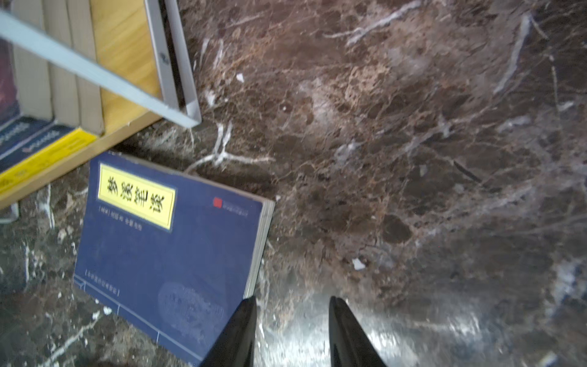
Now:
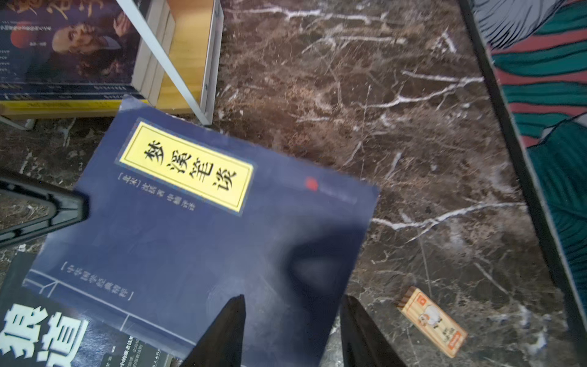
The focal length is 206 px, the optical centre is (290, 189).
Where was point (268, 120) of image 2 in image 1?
[291, 68]
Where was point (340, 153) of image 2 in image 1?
[475, 68]
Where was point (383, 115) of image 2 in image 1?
out of view
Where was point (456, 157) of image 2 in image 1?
out of view
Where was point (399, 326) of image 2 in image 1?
out of view
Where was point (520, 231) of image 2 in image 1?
out of view
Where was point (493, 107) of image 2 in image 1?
out of view
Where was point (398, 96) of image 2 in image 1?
out of view
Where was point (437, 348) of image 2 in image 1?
out of view
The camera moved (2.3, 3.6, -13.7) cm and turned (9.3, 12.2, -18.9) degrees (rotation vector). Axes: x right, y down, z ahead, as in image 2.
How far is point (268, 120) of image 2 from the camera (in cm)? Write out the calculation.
Match in image 1: (291, 68)
Lens distortion: small, but non-square pixels can throw off triangulation
Depth ≈ 30.2 cm
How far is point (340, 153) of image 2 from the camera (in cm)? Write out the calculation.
Match in image 1: (475, 68)
Lens distortion: small, but non-square pixels can throw off triangulation
Depth ≈ 28.3 cm
